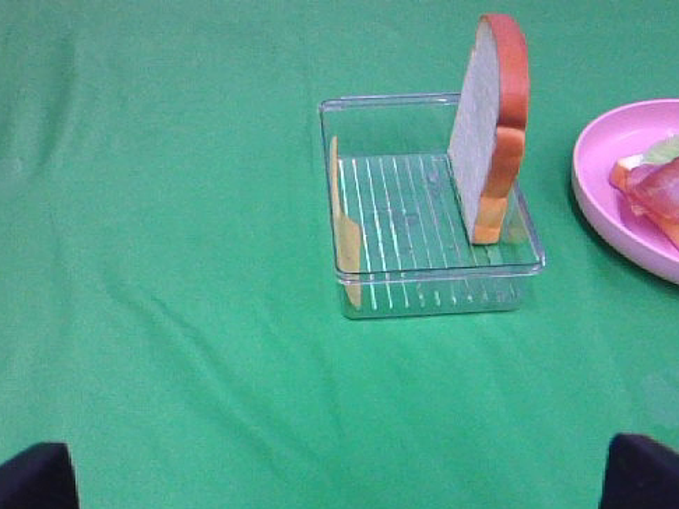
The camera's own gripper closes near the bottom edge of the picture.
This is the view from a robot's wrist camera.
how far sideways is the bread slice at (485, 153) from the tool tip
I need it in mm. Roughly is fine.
right 103 millimeters

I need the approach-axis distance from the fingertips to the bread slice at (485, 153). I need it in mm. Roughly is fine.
363 millimeters

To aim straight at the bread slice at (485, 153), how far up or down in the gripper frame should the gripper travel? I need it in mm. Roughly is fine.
up 4 millimeters

